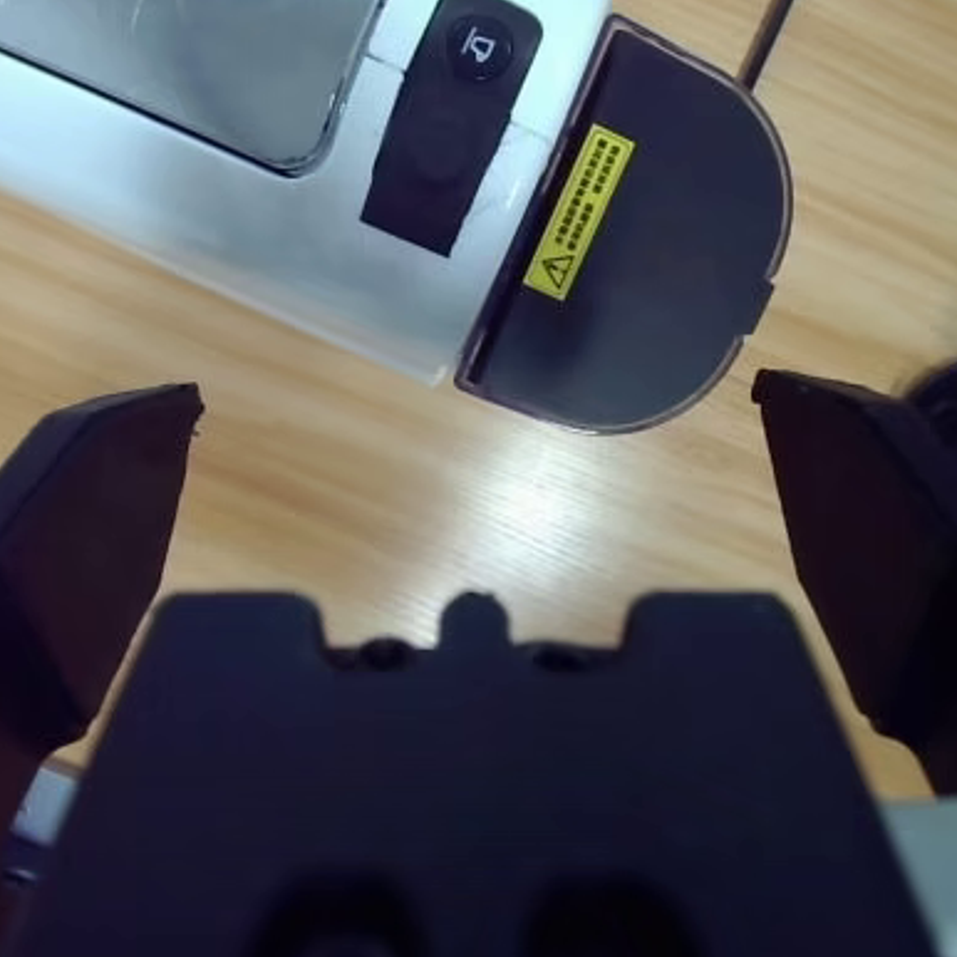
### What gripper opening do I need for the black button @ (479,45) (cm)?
1.2 cm

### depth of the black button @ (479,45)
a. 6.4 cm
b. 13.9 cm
b

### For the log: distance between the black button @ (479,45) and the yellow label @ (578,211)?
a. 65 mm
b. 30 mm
a

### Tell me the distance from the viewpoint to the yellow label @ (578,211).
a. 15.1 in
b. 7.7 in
b

